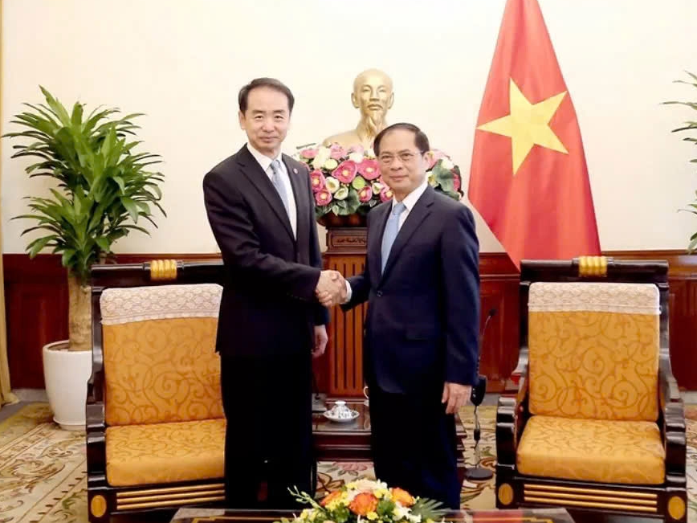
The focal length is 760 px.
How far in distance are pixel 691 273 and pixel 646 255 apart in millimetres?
287

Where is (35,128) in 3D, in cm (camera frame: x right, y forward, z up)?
(-168, 410, 72)

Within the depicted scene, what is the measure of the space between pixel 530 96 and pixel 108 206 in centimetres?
237

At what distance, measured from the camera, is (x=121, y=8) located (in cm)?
455

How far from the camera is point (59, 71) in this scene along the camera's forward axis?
458 cm

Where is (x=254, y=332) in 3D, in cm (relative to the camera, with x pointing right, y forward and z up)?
(-28, 229, -21)

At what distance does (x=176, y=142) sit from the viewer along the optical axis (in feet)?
15.1

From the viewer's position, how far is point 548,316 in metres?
2.88

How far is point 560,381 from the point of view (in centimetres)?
285

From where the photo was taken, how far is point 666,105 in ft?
14.8

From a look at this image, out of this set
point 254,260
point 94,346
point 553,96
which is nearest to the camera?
point 254,260

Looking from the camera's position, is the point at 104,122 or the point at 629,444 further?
the point at 104,122

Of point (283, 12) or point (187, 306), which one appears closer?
point (187, 306)

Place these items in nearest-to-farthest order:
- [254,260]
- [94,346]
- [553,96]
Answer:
[254,260]
[94,346]
[553,96]

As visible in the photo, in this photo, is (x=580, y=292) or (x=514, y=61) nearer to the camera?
(x=580, y=292)

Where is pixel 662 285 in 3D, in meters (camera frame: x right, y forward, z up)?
(1.17, 2.81, -0.09)

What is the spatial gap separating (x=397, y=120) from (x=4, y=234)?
8.20 feet

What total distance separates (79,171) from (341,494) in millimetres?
3018

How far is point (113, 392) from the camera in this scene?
2.77 meters

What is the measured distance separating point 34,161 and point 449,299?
3.41 meters

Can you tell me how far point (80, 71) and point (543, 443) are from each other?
3.51 meters

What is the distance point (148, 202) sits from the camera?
4694 millimetres

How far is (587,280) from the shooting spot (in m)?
2.92
